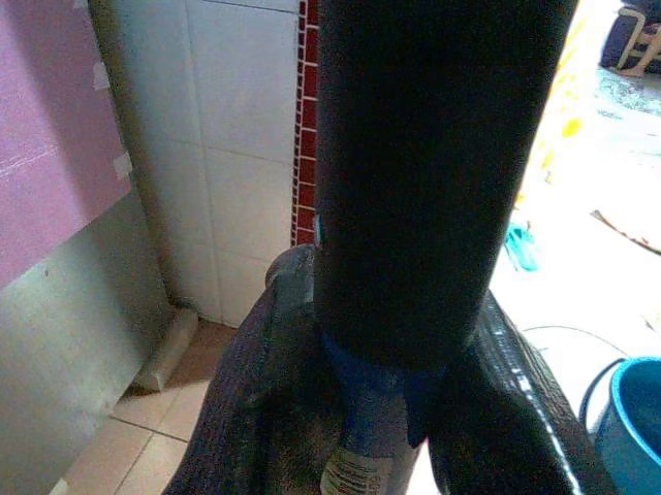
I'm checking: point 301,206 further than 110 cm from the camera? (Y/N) N.
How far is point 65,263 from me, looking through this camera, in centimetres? It's roughly 60.1 cm from the lens.
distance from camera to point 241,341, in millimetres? It's about 63 mm away.
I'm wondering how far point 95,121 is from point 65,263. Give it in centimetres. 20.7 cm or so.
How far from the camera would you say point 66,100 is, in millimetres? Point 66,100 sits about 544 mm away.
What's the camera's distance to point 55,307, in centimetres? Its depth is about 60.8 cm.
